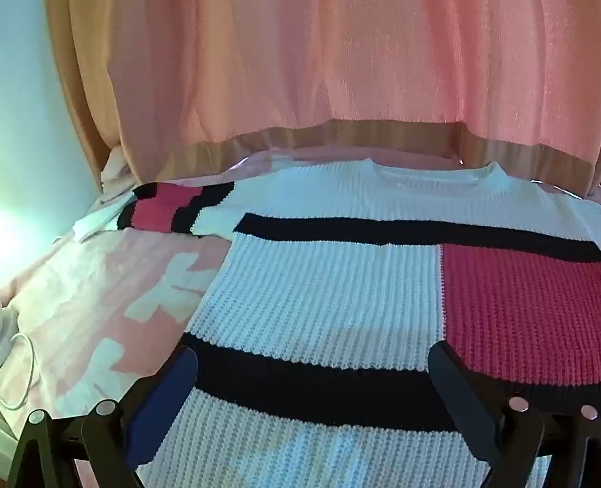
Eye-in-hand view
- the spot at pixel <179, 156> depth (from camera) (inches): 19.7
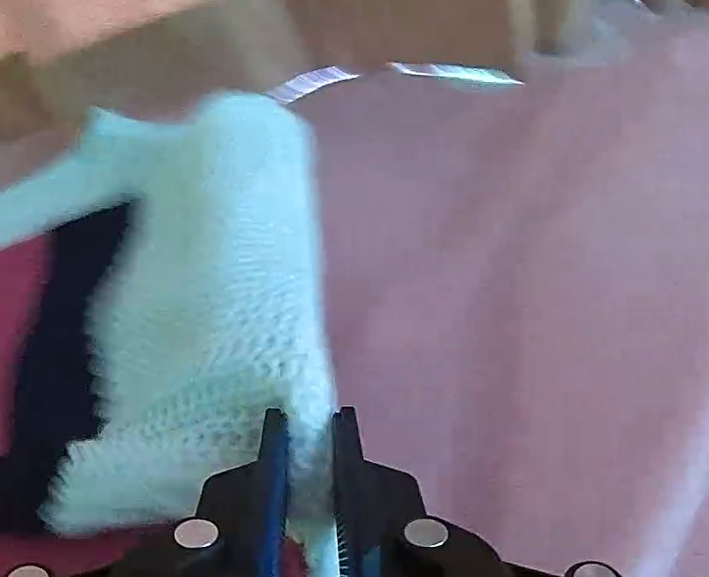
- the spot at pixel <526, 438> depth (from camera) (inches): 6.2
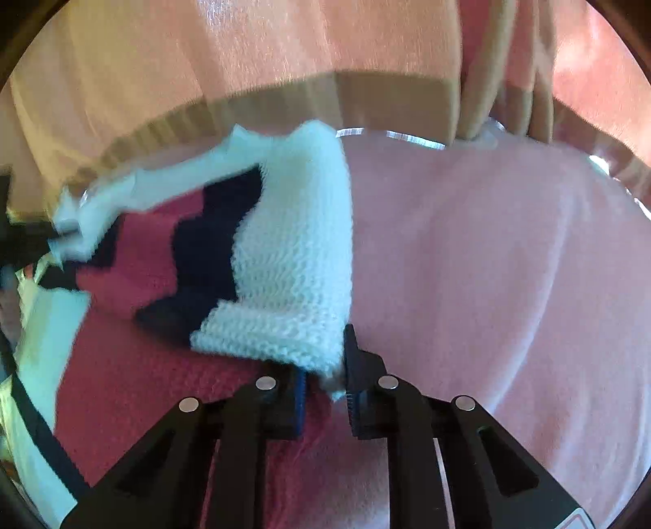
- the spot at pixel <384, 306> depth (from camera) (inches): 5.1
